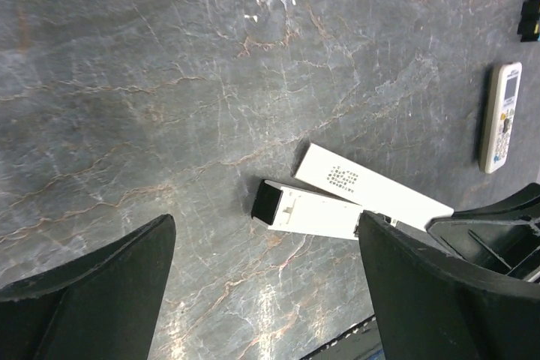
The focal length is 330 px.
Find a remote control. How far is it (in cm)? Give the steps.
Position in the image: (506, 73)
Edges: (490, 173), (507, 64)
Apparent size = sqrt((507 - 490)^2 + (173 - 64)^2) = 110 px
Actual size ≈ 13.0 cm
Depth = focal length * actual size / apparent size = 330 * 13.0 / 110 = 39.0 cm
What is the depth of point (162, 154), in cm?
18.0
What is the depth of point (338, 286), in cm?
31.2
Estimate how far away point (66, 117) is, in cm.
14.9
